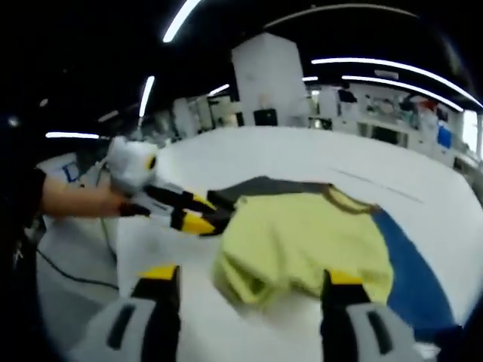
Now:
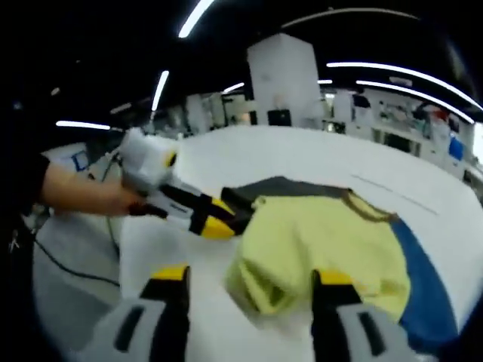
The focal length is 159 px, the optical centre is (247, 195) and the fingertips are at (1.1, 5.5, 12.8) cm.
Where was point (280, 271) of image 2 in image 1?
[261, 264]
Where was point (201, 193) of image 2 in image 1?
[183, 191]
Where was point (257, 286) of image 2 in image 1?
[239, 279]
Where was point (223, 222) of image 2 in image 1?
[205, 220]
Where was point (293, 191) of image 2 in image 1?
[275, 189]
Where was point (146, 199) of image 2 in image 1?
[131, 199]
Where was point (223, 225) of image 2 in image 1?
[205, 222]
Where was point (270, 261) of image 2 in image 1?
[251, 256]
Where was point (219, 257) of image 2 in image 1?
[205, 255]
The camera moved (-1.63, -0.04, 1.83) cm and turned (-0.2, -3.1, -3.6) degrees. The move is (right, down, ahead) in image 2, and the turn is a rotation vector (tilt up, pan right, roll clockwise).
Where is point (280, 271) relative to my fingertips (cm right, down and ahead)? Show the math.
Match in image 1: (261, 264)
Lens distortion: too large to triangulate
Depth ≈ 14.0 cm
Right of the camera ≈ 3.2 cm
Down from the camera ≈ 7.3 cm
From the fingertips = (right, down, depth) - fingertips = (3.2, 7.3, 14.0) - (1.1, 5.5, 12.8) = (2.1, 1.8, 1.2) cm
Between the fingers? maybe
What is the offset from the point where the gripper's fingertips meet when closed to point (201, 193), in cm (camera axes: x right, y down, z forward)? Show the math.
Match in image 1: (183, 191)
Lens distortion: small
Without the rotation = (183, 191) rotated by (0.2, 3.1, 3.6) degrees = (193, 187)
Parallax in x = 193 - 201 = -8 px, too small to triangulate
Depth ≈ 25.8 cm
Right of the camera ≈ -7.7 cm
Down from the camera ≈ -0.4 cm
From the fingertips = (right, down, depth) - fingertips = (-7.7, -0.4, 25.8) - (1.1, 5.5, 12.8) = (-8.8, -5.9, 13.0) cm
Between the fingers? no
